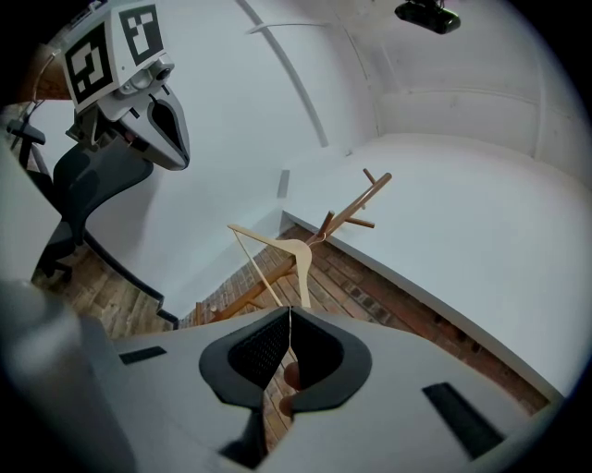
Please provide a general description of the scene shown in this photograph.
The photograph is a wide-angle view of a room with white walls, seen from above a robotic gripper with black fingers. A wooden coat hanger and a wooden stand with pegs appear beyond the fingers, against a brown floor. A second gripper bearing black-and-white square markers and a dark office chair are visible on the left.
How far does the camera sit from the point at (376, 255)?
0.449 m
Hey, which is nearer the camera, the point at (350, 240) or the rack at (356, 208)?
The rack at (356, 208)
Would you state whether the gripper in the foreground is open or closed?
Closed, or nearly so.
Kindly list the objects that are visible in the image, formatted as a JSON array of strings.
["gripper with black fingers", "wooden coat hanger", "wooden stand with pegs", "second gripper with square markers", "dark office chair", "white walls", "brown floor"]
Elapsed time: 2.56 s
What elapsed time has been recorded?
The recorded elapsed time is 2.56 s.
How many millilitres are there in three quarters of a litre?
750 millilitres.
